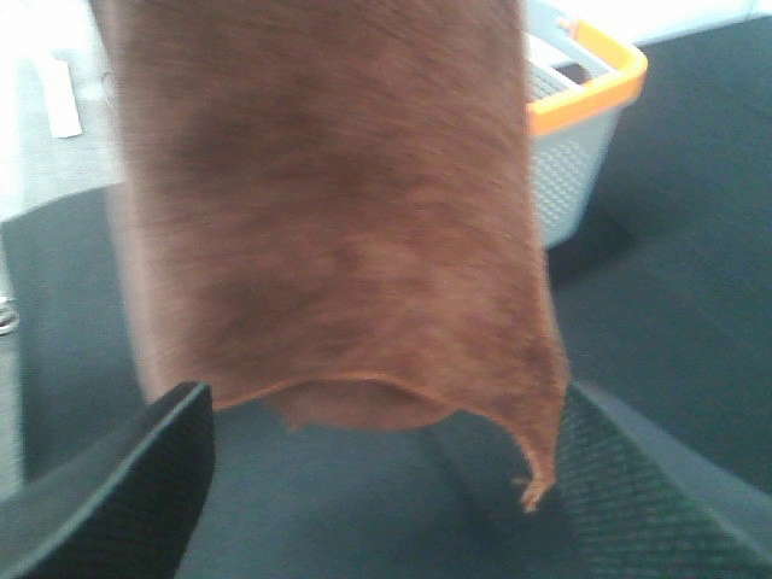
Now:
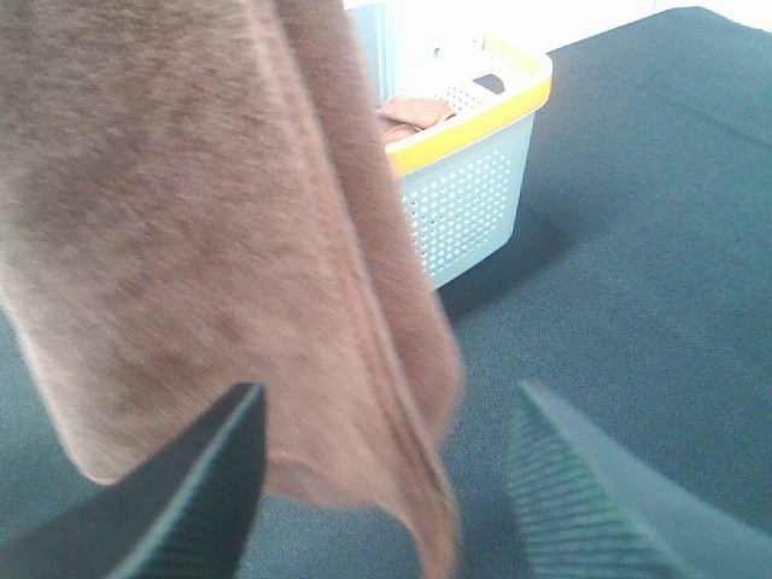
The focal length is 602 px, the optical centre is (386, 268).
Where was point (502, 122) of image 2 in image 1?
[584, 114]
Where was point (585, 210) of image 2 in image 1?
[653, 212]
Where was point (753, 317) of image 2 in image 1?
out of view
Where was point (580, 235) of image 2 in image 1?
[645, 237]
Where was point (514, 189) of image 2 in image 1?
[585, 183]
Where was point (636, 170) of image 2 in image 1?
[711, 178]
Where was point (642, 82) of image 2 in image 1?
[728, 89]
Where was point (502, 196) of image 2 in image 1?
[572, 188]
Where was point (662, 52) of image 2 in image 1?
[753, 60]
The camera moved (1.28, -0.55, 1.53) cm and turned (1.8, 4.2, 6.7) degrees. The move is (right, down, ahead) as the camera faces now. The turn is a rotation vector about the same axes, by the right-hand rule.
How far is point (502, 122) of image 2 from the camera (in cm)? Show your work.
Same point in image 1: (584, 114)
Lens distortion: small
Corrected for the turn = (584, 114) rotated by (-1.8, -4.2, -6.7) degrees = (517, 118)
Disparity in x = 517 - 502 = 15 px
Pixels from centre = 517 - 386 = 131 px
Depth = (focal length × move right - pixels from centre × move ahead) / disparity = (602 × 1.28 - 131 × 1.53) / 15 = (770.56 - 200.43) / 15 = 570.13 / 15 = 38.0 cm
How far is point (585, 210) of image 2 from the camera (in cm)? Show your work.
Same point in image 1: (653, 212)
Lens distortion: small
Corrected for the turn = (653, 212) rotated by (-1.8, -4.2, -6.7) degrees = (594, 205)
Disparity in x = 594 - 585 = 9 px, too small to triangulate
Depth by eye ≈ 57.1 cm
